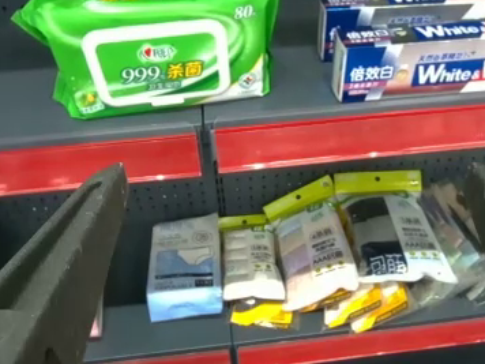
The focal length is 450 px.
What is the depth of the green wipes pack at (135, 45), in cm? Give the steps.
True span ≈ 18.7 cm
Endpoints: (53, 54), (271, 32)
Span in the image = √((271 − 53)² + (54 − 32)²) = 219 px
Distance = focal length × true span / span in the image = 450 × 18.7 / 219 = 38.4 cm
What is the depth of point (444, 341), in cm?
86.7
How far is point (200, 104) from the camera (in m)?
0.440
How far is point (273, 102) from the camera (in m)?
0.440
